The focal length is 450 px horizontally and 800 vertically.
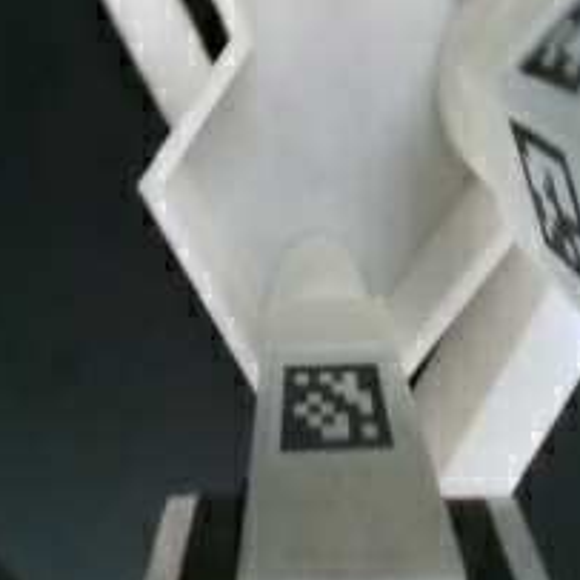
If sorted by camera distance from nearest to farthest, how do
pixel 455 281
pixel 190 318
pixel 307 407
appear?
pixel 307 407 < pixel 455 281 < pixel 190 318

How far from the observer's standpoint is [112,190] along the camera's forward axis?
14.1 cm

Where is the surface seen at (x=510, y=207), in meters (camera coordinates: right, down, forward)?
(0.055, -0.012, 0.111)

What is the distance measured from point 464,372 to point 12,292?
142 mm

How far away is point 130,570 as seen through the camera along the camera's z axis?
0.168 metres

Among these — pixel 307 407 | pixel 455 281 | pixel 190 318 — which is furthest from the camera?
pixel 190 318

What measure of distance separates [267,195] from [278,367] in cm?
6.1

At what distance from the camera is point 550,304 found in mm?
122

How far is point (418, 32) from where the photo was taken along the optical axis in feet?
0.441

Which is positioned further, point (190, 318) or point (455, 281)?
point (190, 318)

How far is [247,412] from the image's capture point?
0.517ft

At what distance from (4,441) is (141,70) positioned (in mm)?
90

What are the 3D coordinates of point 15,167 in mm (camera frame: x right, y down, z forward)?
(-82, -21, 139)

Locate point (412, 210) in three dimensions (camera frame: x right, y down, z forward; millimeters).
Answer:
(40, -15, 145)

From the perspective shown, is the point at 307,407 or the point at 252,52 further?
the point at 252,52

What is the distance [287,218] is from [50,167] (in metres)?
0.072

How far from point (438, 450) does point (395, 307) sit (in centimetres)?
2.8

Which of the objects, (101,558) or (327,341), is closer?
(327,341)

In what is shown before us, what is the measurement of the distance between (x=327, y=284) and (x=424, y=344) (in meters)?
0.030

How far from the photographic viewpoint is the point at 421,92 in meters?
0.138

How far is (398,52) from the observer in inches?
5.33

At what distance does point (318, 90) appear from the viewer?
13.7 cm

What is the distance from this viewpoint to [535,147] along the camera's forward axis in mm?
87
